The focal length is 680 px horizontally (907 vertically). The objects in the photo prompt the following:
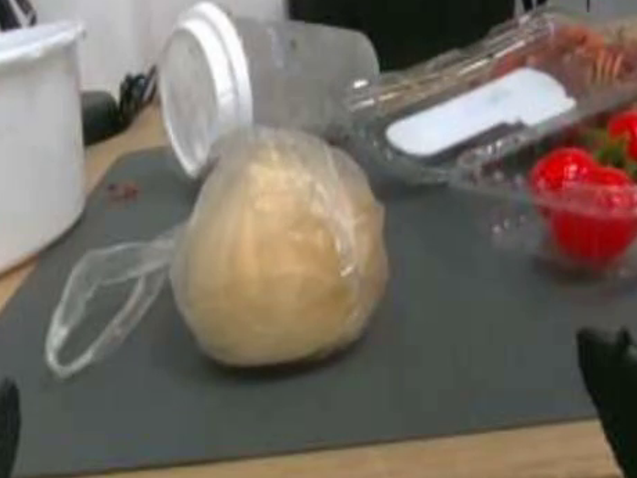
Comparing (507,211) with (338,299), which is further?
(507,211)

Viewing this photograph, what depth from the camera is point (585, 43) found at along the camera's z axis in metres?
0.481

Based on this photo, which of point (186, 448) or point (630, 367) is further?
point (186, 448)

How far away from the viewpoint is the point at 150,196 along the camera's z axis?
0.467 m

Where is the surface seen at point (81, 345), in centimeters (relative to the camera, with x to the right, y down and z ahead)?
(-10.4, 3.5, 28.4)

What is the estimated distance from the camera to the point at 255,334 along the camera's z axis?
0.240 meters

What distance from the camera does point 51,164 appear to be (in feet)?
1.280

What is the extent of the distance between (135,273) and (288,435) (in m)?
0.125

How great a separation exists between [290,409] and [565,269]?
0.442 feet

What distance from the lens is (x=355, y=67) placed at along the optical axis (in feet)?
1.649

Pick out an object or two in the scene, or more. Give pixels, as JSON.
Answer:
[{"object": "clear plastic cup", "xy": [259, 76]}, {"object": "thin clear bag", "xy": [280, 250]}]

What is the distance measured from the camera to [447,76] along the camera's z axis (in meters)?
0.446

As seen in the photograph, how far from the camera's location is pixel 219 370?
0.257 meters

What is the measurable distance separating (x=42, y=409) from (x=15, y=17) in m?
0.501

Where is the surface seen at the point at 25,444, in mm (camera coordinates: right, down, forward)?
(-106, 55, 229)

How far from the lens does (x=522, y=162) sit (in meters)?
0.350

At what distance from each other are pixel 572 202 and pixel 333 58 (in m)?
0.245

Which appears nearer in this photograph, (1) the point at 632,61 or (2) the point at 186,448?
(2) the point at 186,448
